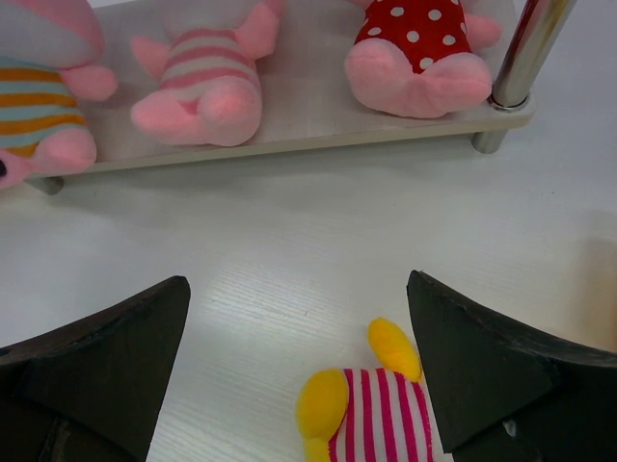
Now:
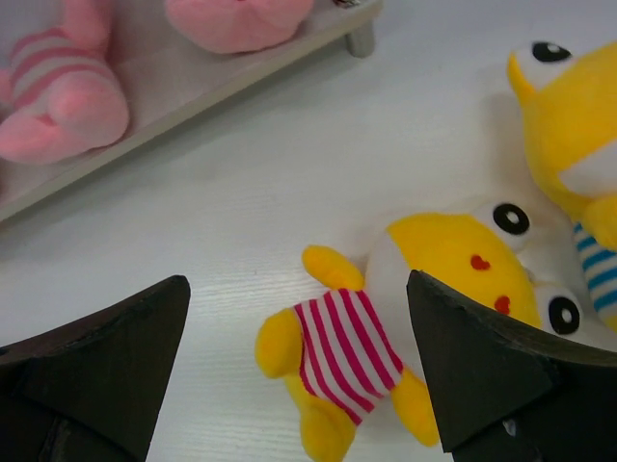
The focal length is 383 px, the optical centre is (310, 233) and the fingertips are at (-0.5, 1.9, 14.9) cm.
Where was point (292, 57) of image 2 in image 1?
[428, 133]
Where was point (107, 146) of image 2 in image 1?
[223, 146]
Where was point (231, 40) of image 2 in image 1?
[387, 103]
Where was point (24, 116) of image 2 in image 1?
[170, 98]
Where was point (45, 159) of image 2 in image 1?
[170, 140]
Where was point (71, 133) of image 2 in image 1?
[208, 129]
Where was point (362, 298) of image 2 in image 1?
[417, 392]
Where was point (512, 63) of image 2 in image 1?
out of view
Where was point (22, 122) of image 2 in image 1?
[166, 103]
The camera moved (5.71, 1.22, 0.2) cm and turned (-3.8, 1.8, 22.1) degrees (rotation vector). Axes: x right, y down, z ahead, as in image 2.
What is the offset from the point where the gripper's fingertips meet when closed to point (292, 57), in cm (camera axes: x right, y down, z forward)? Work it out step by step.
Match in image 1: (428, 133)
Lens distortion: small
Without the rotation = (428, 133) rotated by (3.8, -1.8, -22.1) degrees = (366, 71)
Parallax in x = 366 - 292 = 74 px
Pixels from centre = 366 - 310 = 56 px
Depth = (focal length * move right - pixels from centre * move ahead) / parallax = (383 * 5.71 - 56 * 0.2) / 74 = (2186.93 - 11.2) / 74 = 2175.73 / 74 = 29.4 cm
Right of the camera: about -1.4 cm
Down from the camera: about -13.8 cm
Offset = (right, down, depth) - fingertips = (-1.4, -13.8, 29.4) - (-0.5, 1.9, 14.9) = (-0.9, -15.7, 14.5) cm
If I closed now, would that point be between the fingertips? no
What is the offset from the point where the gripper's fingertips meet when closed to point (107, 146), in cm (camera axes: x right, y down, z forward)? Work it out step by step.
Match in image 1: (223, 146)
Lens distortion: small
Without the rotation = (223, 146) rotated by (3.8, -1.8, -22.1) degrees = (177, 161)
Parallax in x = 177 - 107 = 70 px
Pixels from centre = 177 - 310 = -133 px
Depth = (focal length * move right - pixels from centre * move ahead) / parallax = (383 * 5.71 - (-133) * 0.2) / 70 = (2186.93 - (-26.6)) / 70 = 2213.53 / 70 = 31.6 cm
Right of the camera: about -16.9 cm
Down from the camera: about -7.3 cm
Offset = (right, down, depth) - fingertips = (-16.9, -7.3, 31.6) - (-0.5, 1.9, 14.9) = (-16.4, -9.2, 16.7) cm
If I closed now, would that point be between the fingertips? no
